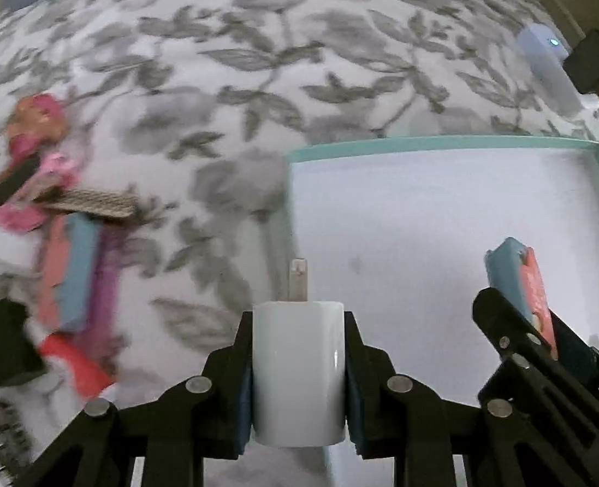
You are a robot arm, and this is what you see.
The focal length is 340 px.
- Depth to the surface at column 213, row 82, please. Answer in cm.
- 22.5 centimeters
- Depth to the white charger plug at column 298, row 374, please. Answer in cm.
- 8.8 centimeters
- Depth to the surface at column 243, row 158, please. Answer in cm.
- 21.1 centimeters
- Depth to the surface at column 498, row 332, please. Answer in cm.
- 12.6 centimeters
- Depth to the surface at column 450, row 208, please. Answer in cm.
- 20.7 centimeters
